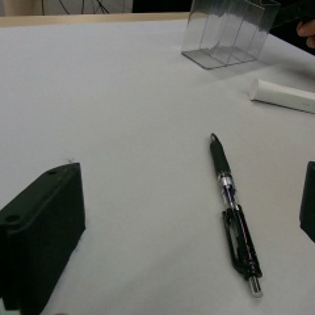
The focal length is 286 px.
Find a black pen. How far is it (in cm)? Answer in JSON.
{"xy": [230, 202], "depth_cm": 21.0}
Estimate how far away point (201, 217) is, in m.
0.205
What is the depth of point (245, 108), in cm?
34.0
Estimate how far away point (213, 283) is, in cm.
17.0
